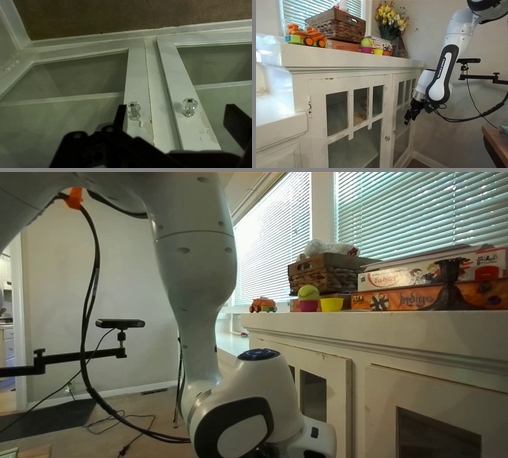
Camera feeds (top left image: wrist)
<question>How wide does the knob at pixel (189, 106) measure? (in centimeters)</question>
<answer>The knob at pixel (189, 106): about 2.7 centimeters.</answer>
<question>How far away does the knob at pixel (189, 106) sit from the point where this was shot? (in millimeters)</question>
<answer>Around 337 millimeters.</answer>
